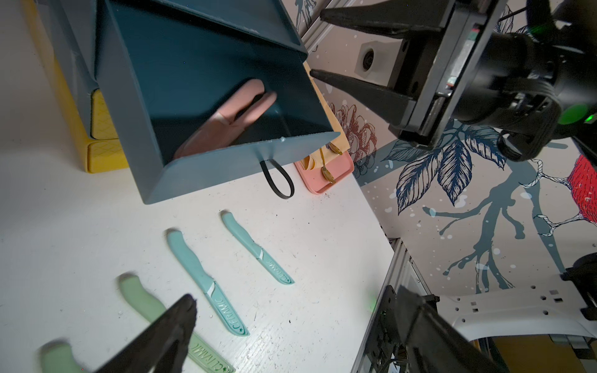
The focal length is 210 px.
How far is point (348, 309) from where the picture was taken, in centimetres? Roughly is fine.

45 cm

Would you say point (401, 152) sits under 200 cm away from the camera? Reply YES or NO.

YES

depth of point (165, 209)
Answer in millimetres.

286 mm

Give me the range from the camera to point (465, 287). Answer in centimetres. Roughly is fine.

69 cm

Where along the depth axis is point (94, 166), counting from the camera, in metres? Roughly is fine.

0.23 m

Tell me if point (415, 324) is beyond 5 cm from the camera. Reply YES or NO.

YES

